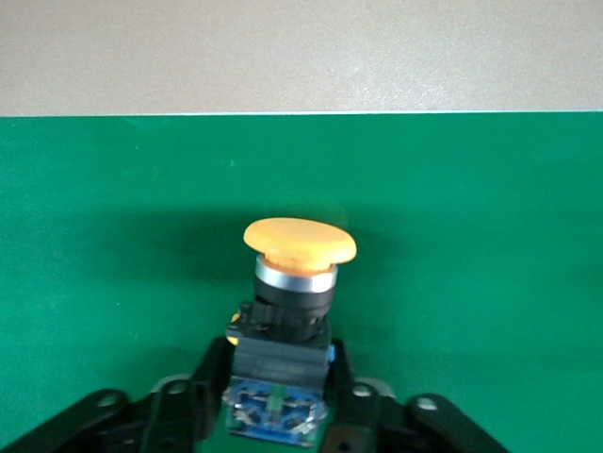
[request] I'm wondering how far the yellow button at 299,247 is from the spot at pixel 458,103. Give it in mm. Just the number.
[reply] 140
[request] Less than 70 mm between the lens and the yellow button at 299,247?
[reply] No
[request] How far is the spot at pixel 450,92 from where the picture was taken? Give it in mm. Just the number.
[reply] 199
